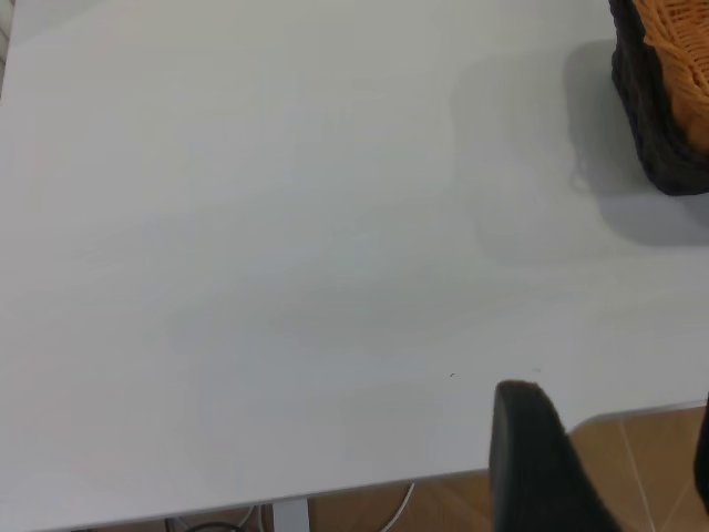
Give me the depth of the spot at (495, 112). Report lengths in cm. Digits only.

57.4

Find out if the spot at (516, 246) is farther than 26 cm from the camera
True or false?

True

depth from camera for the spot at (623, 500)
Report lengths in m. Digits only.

1.262

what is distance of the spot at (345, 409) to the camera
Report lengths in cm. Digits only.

47.7

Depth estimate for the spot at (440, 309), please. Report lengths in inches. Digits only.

19.8

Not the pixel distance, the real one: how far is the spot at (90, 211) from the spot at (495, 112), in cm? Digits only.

34.5

